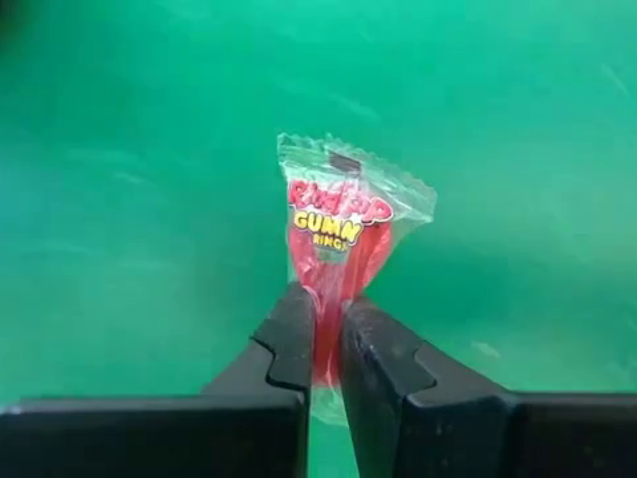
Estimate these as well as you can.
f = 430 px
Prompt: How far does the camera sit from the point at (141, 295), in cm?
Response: 18.9 cm.

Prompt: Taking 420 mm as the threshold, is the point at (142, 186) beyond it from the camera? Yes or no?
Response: no

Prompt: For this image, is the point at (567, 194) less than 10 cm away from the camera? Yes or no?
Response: no

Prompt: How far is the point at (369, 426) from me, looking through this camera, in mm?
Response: 77 mm from the camera.

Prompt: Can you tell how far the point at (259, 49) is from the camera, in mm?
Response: Its depth is about 178 mm.

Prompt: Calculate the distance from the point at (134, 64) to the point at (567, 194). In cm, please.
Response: Just about 18.6 cm.

